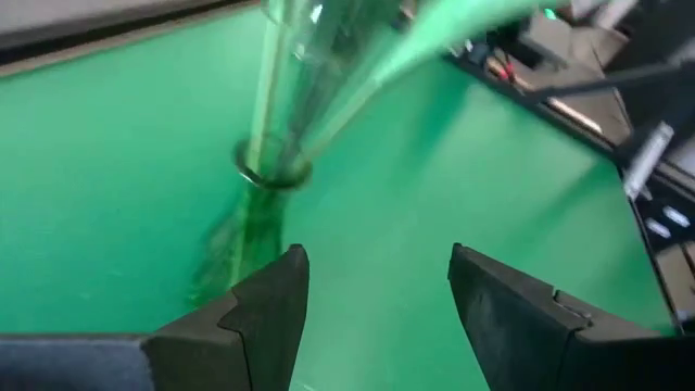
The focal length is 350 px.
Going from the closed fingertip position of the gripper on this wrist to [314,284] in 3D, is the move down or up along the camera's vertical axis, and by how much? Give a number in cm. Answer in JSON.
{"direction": "down", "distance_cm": 4.8}

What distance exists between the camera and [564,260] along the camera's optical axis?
0.416m

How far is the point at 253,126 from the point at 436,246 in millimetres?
225

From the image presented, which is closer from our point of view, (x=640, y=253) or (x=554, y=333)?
(x=554, y=333)

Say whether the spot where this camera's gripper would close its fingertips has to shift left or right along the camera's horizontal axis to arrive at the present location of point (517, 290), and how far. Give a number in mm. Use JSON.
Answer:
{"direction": "right", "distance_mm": 25}

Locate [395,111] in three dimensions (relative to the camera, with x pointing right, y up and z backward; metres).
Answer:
(0.064, 0.123, -0.497)

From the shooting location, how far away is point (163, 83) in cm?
35.9

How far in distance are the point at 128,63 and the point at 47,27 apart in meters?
0.067

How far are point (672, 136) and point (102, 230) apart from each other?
2.900ft

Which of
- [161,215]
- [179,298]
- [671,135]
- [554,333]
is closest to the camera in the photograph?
[554,333]

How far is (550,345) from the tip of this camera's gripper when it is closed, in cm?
5.4

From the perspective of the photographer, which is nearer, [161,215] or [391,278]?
[161,215]

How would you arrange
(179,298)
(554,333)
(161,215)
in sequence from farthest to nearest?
1. (161,215)
2. (179,298)
3. (554,333)

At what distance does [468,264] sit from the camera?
9.2 cm

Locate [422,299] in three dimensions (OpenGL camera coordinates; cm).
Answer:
(6.3, -8.8, -30.5)

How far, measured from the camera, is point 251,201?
6.37 inches

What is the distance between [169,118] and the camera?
0.331 meters

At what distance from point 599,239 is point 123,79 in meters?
0.608

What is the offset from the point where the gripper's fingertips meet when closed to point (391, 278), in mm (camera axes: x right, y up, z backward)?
(26, -51, -197)

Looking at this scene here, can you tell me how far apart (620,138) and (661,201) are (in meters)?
0.165

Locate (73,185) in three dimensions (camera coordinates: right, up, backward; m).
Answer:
(-0.203, 0.010, -0.255)

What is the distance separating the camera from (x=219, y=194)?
0.297m

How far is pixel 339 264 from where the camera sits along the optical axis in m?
0.296

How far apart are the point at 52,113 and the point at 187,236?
0.160 meters

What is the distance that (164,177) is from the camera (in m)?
0.287

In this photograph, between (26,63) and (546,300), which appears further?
(26,63)

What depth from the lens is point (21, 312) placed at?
0.646 feet
